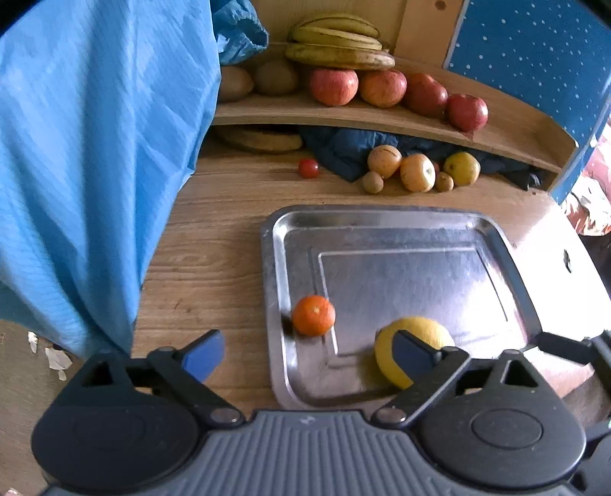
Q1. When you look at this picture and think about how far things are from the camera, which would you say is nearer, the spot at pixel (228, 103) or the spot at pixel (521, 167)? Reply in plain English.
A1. Between the spot at pixel (521, 167) and the spot at pixel (228, 103), the nearer to the camera turns out to be the spot at pixel (228, 103).

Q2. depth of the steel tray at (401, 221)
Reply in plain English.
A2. The distance from the camera to the steel tray at (401, 221) is 30.7 centimeters.

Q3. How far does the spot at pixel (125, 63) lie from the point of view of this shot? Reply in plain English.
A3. Relative to the camera, the spot at pixel (125, 63) sits at a depth of 13.0 centimeters.

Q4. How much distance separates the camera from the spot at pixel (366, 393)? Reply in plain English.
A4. In this image, the depth of the spot at pixel (366, 393) is roughly 20.2 centimeters.

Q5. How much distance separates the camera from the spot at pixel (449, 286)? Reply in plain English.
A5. Seen from the camera, the spot at pixel (449, 286) lies at a depth of 27.2 centimeters.

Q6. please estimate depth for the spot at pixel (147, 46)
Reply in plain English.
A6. The camera sees the spot at pixel (147, 46) at a depth of 17.8 centimeters.

